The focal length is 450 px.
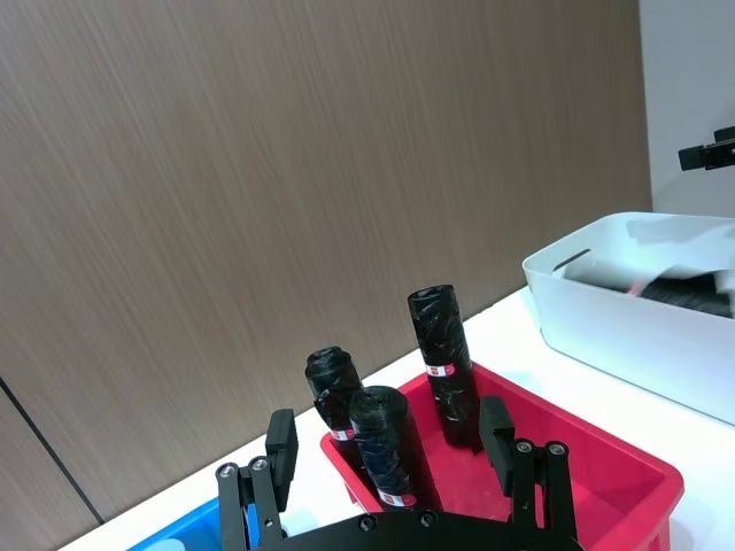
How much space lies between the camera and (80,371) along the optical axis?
47.5cm

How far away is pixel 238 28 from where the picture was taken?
484 mm

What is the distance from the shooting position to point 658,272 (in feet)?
1.973

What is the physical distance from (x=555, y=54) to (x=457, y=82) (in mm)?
192

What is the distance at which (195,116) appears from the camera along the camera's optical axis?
18.95 inches

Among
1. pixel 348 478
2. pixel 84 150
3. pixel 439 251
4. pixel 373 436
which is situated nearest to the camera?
pixel 373 436

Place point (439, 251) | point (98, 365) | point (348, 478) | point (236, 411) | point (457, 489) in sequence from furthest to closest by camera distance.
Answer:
point (439, 251) → point (236, 411) → point (98, 365) → point (457, 489) → point (348, 478)

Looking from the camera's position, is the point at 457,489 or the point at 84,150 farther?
the point at 84,150

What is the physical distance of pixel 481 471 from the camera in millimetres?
423

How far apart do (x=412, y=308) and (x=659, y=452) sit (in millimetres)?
250

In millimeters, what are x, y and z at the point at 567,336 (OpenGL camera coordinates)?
(235, -81, -535)

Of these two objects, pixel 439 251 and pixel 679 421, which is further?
pixel 439 251

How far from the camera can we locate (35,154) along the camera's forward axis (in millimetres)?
425

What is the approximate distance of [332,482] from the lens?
476 millimetres

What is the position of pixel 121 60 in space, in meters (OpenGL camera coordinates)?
(-0.245, 0.205, -0.442)

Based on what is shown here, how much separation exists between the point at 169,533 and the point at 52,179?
0.342 metres

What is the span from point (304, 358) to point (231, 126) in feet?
0.979

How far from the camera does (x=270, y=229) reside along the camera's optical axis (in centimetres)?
54.1

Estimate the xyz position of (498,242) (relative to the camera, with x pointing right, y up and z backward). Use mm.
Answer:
(204, 41, -712)

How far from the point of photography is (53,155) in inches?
16.96

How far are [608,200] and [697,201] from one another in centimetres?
15.4

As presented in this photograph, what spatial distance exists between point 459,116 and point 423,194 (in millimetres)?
122

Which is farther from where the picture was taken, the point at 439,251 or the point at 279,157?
the point at 439,251
